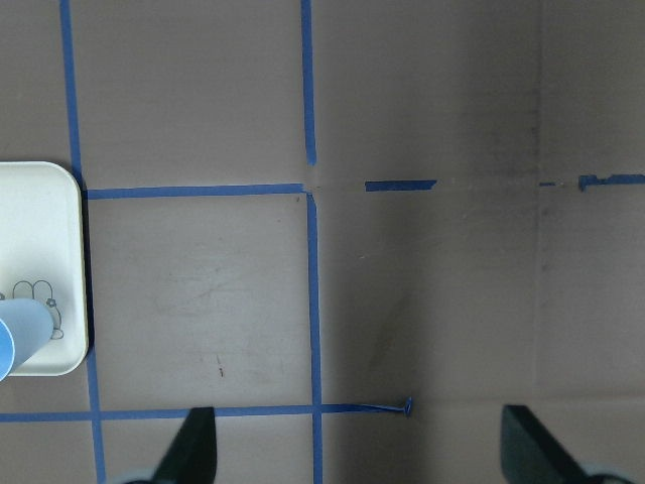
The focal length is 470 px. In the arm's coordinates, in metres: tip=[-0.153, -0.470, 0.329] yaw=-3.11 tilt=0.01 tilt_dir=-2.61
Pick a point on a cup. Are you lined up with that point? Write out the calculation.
Cup: at (25, 318)
Where the gripper would land: (334, 266)
Offset right in the image ~ -0.296 m
Offset up in the image ~ -0.039 m
Image right, in the arm's axes = (cos(yaw), sin(yaw)) = (cos(-3.11), sin(-3.11)) = (-1.000, -0.032)
Image up, in the arm's axes = (-sin(yaw), cos(yaw)) = (0.032, -1.000)
Move = offset right * image right + offset up * image up = -0.296 * (-1.000, -0.032) + (-0.039) * (0.032, -1.000) = (0.295, 0.048) m
Goal = tip + move = (-0.153, -0.470) + (0.295, 0.048) = (0.142, -0.422) m
Length of the move = sqrt(0.295**2 + 0.048**2) = 0.299 m
Lined up (within 0.02 m)? 0.299 >= 0.02, so no
